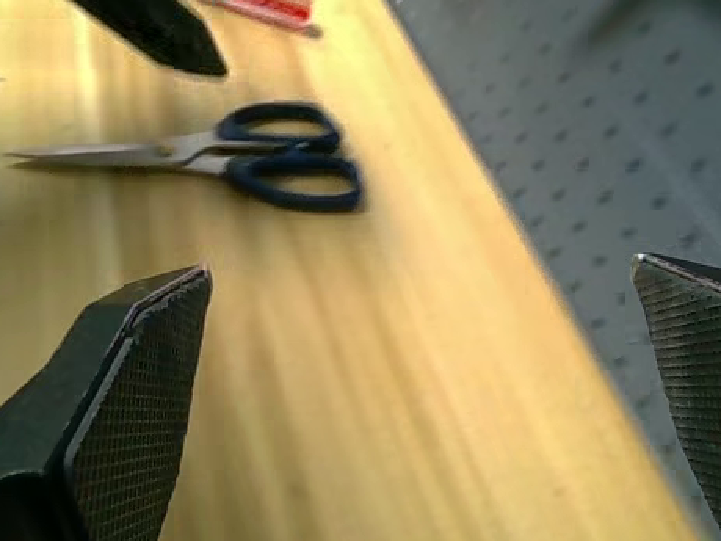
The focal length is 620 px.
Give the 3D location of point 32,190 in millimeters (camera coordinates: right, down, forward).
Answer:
(-155, -38, 288)

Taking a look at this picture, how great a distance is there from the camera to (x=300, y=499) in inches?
9.60

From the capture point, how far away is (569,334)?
1.135 feet

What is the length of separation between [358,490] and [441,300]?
0.117m

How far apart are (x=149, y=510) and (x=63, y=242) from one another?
232mm

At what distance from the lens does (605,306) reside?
343 millimetres

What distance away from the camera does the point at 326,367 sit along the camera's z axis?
0.285 m

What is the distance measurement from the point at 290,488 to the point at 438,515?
6.3cm

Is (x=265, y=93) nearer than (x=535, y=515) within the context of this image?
No

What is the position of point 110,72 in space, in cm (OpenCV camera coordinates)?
(-14.5, -11.5, 35.2)

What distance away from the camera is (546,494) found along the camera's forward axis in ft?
0.926

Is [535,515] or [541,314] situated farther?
[541,314]

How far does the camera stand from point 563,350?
1.110 feet

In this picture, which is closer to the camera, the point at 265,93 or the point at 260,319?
the point at 260,319

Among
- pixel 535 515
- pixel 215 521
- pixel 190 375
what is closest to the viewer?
pixel 190 375

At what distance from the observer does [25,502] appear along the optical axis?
5.7 centimetres

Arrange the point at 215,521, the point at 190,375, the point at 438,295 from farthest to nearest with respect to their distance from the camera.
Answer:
the point at 438,295, the point at 215,521, the point at 190,375

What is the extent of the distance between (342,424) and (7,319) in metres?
0.144

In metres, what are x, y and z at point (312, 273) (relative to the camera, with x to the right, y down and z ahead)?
(-0.024, 0.001, 0.314)

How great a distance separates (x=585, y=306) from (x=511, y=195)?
8.8 centimetres

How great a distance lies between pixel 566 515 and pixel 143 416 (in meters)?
0.255

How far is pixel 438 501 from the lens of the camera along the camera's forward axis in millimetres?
263

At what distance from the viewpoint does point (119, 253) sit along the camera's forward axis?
0.283 metres
